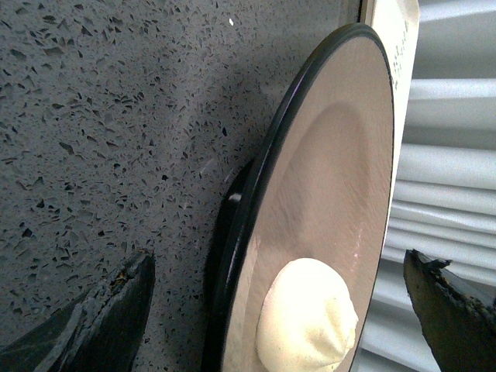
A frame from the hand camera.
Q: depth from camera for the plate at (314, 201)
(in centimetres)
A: 19.4
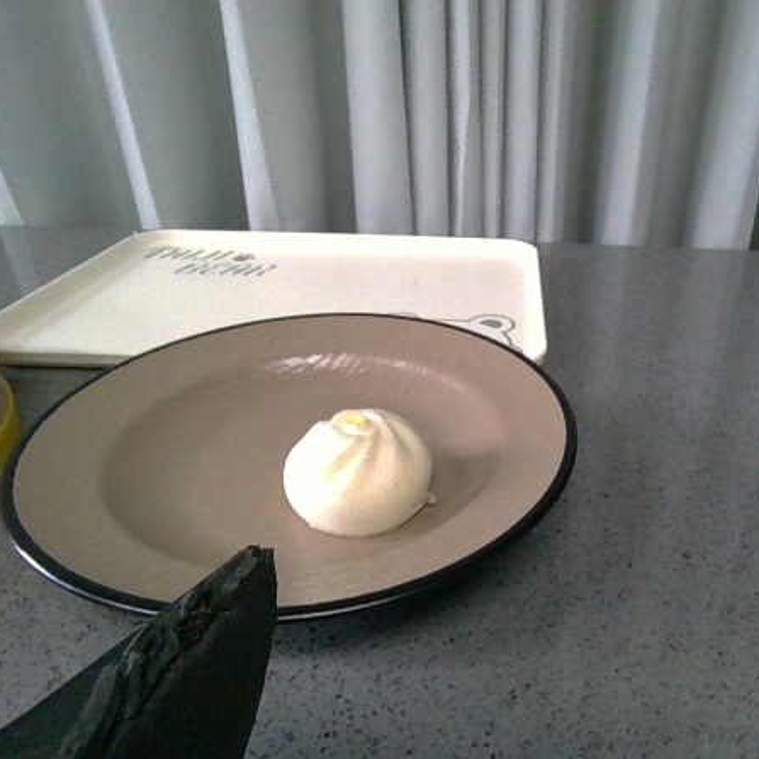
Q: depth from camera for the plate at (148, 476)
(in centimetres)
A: 28.8
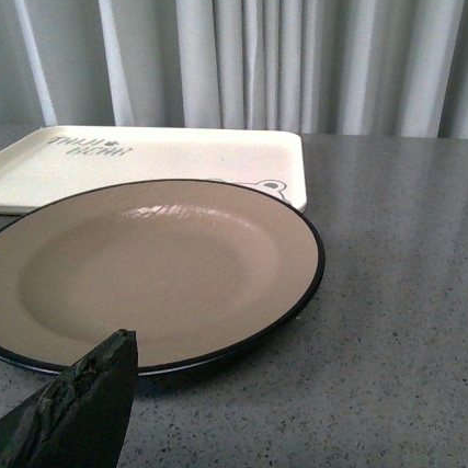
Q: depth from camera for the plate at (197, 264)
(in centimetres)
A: 32.9
